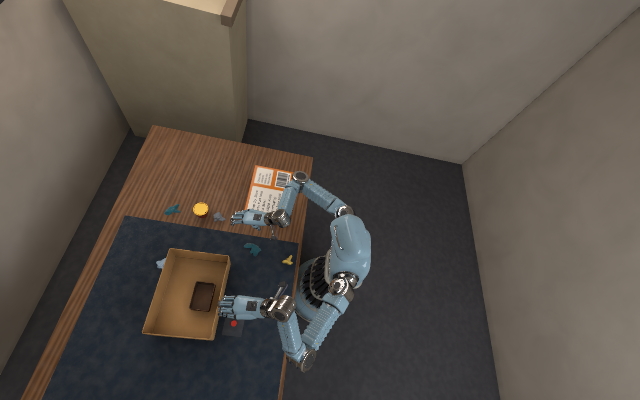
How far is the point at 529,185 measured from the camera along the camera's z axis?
2412mm

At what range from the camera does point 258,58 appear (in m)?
2.42

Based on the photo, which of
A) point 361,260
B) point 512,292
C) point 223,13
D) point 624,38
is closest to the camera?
point 361,260

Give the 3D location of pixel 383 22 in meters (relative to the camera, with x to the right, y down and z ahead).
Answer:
(0.448, -1.252, 2.069)

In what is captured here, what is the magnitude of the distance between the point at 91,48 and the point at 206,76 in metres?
0.73

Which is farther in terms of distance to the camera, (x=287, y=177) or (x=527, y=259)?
(x=527, y=259)

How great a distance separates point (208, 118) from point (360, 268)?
5.993 ft

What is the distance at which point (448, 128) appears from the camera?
2.91 m

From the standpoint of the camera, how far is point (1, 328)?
173.6 cm

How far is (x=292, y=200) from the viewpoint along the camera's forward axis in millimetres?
1462

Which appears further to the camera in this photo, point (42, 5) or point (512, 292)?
point (512, 292)

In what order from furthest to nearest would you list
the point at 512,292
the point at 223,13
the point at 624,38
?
the point at 512,292, the point at 624,38, the point at 223,13

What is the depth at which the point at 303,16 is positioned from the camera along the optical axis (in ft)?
6.84

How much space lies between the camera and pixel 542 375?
202.3cm

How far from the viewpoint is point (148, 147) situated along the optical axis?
188.3 centimetres

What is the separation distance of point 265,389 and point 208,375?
0.923 feet

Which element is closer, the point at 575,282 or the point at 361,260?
the point at 361,260

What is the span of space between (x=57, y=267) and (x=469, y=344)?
3243mm

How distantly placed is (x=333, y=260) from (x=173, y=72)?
5.639ft

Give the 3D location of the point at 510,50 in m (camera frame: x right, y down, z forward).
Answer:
(1.403, -1.101, 2.161)

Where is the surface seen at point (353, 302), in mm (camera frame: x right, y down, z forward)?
(277, 847, 2425)

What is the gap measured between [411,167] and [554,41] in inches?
59.91

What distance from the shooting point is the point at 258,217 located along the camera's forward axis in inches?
55.54
